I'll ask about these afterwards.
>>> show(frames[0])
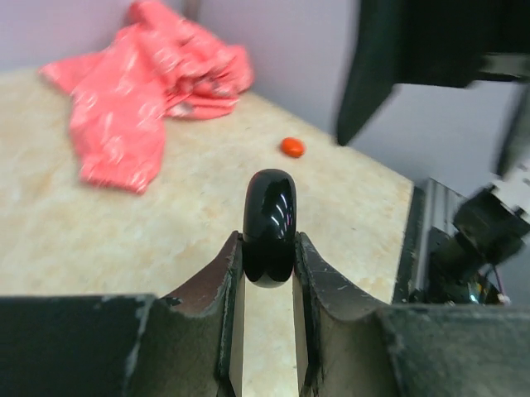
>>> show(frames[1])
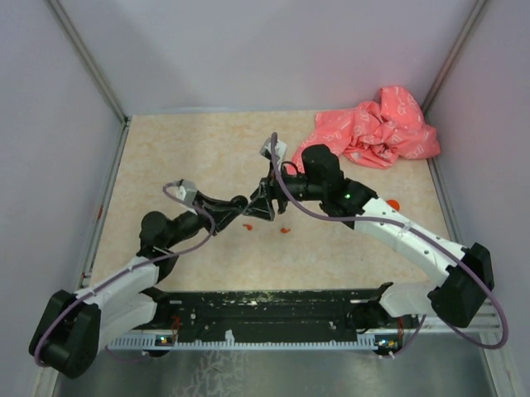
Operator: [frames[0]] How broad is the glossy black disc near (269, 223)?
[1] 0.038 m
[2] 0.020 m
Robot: [2]
